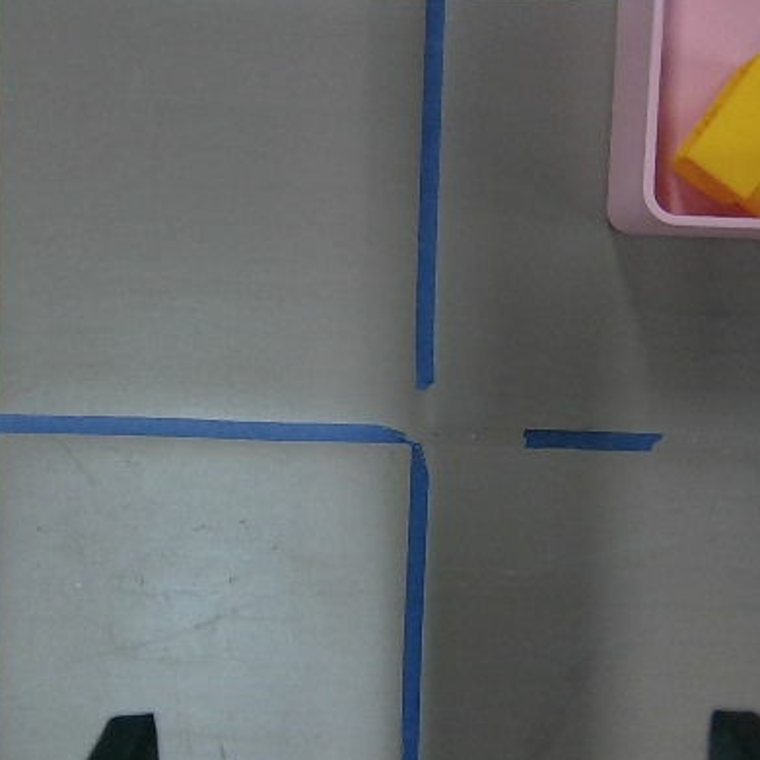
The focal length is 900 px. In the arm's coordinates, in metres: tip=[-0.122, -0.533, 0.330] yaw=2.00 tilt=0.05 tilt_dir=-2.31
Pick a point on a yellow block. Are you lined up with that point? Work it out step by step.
Yellow block: pixel (753, 135)
Going straight down, the gripper lands at: (404, 468)
Error right in the picture ≈ 0.173 m
Error up in the picture ≈ 0.169 m
Picture right, in the arm's axes = (cos(yaw), sin(yaw)) = (cos(2.00), sin(2.00)) = (-0.416, 0.909)
Picture up, in the arm's axes = (-sin(yaw), cos(yaw)) = (-0.909, -0.416)
Move = error right × picture right + error up × picture up = 0.173 × (-0.416, 0.909) + 0.169 × (-0.909, -0.416) = (-0.226, 0.087) m
Goal = tip + move = (-0.122, -0.533) + (-0.226, 0.087) = (-0.348, -0.446) m
Length of the move = √((-0.226)² + 0.087²) = 0.242 m
Lined up (within 0.02 m)? 0.242 ≥ 0.02, so no
